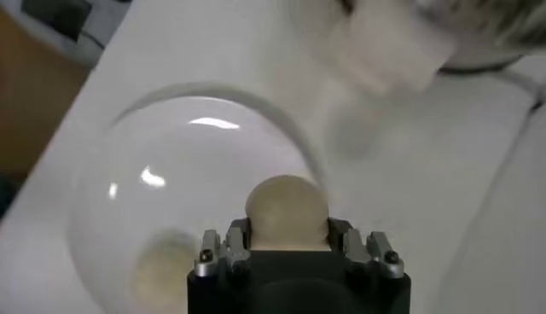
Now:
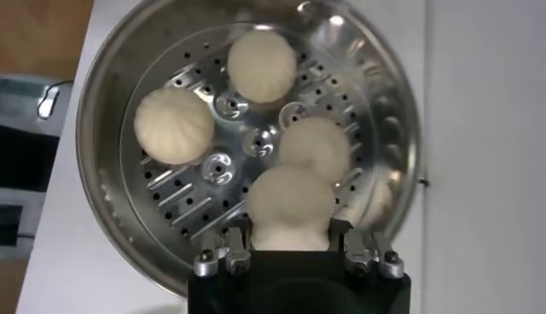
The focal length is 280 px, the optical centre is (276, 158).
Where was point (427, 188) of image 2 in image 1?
[534, 115]
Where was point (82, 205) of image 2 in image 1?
out of view
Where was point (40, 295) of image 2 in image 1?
[141, 29]
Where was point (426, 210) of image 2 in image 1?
[522, 134]
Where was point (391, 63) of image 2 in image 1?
out of view
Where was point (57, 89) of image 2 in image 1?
out of view
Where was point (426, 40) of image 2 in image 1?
out of view
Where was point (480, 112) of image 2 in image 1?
out of view
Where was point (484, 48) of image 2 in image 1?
out of view
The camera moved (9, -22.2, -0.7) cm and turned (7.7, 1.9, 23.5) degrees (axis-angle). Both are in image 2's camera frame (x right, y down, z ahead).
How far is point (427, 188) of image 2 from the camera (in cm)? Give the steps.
Match in image 1: (534, 115)
Lens distortion: small
Without the rotation = (534, 115) rotated by (-7.7, -1.9, -23.5) degrees = (481, 61)
Parallax in y = 61 - 188 = -127 px
Pixels from centre = 61 - 158 = -97 px
Depth = (focal length × move down - pixels from centre × move ahead) / parallax = (280 × (-22.2) - (-97) × (-0.7)) / (-127) = (-6216 - 67.9) / (-127) = -6283.9 / (-127) = 49.5 cm
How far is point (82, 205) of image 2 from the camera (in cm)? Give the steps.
Match in image 1: out of view, so can't triangulate
Depth ≈ 40.6 cm
